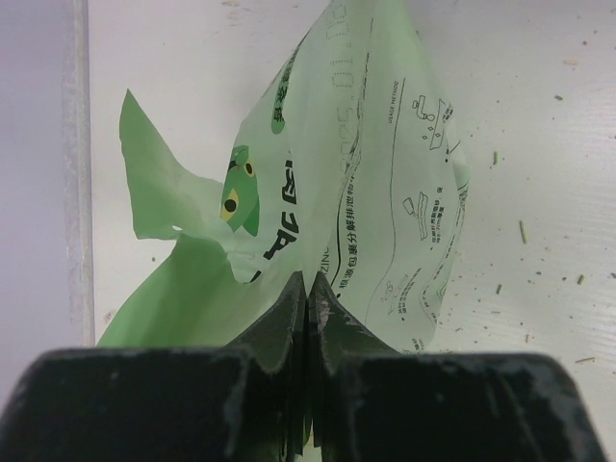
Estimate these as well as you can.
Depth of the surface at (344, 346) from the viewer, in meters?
0.077 meters
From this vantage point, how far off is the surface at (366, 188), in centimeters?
16.3 centimeters
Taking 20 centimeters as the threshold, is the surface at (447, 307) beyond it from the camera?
Yes
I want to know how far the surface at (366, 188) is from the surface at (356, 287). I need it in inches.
1.8 inches
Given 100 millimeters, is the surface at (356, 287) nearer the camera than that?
No
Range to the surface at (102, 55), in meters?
0.458 meters
